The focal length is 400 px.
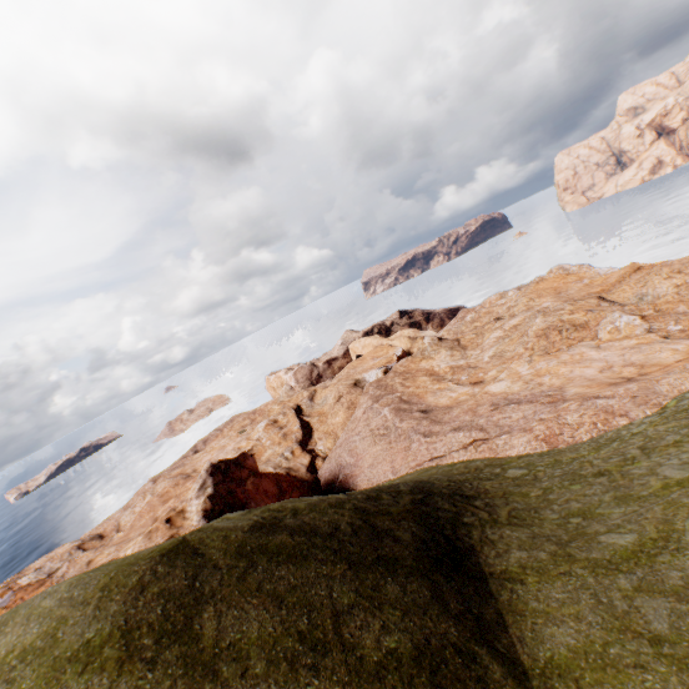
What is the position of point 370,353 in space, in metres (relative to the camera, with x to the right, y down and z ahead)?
(4.88, 1.91, 76.79)

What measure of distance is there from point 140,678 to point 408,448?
26.5 metres

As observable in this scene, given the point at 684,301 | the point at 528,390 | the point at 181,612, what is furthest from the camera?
the point at 684,301

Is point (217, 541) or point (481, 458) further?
point (481, 458)

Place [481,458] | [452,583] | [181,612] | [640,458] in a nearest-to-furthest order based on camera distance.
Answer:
1. [181,612]
2. [452,583]
3. [640,458]
4. [481,458]

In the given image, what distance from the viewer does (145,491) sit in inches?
2001

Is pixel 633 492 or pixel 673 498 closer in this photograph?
pixel 673 498

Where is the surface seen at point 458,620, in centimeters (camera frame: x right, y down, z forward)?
(275, 669, 981)

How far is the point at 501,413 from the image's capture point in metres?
29.0

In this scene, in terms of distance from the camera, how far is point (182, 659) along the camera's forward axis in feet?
27.9

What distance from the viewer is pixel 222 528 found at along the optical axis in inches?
506

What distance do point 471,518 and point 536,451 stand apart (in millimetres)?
11032

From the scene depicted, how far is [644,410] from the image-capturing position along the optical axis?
21847 millimetres

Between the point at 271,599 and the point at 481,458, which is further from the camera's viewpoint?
the point at 481,458

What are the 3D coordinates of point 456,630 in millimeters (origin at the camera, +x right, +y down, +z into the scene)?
(2611, 6719, 9516)

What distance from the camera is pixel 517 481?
19.9 metres

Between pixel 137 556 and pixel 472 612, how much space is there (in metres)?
9.50

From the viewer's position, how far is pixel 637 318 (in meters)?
32.3

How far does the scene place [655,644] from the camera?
8681 mm

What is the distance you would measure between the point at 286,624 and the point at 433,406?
29.9 metres

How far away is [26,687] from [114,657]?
5.98 feet

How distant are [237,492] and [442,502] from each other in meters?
16.1

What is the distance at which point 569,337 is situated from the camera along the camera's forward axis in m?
36.2
